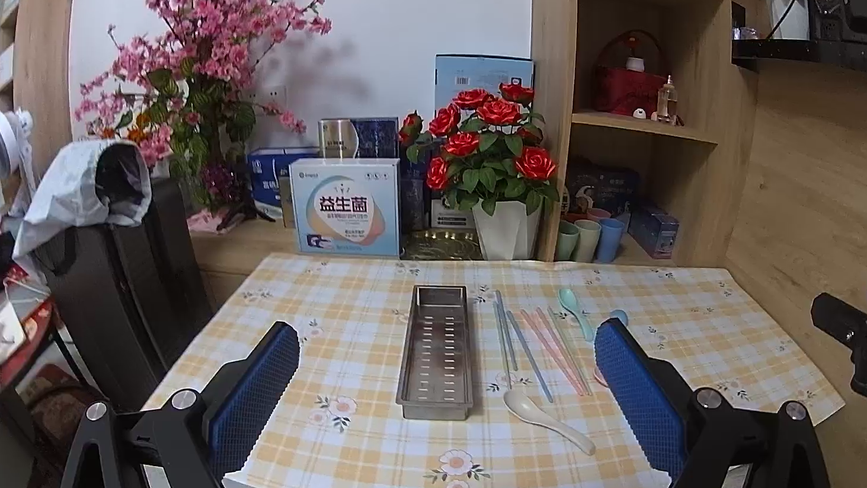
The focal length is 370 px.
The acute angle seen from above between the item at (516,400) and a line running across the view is 54°.
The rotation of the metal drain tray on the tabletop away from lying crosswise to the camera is 87°.
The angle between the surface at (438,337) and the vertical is 90°.
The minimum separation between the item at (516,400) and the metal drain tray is 5.0cm.
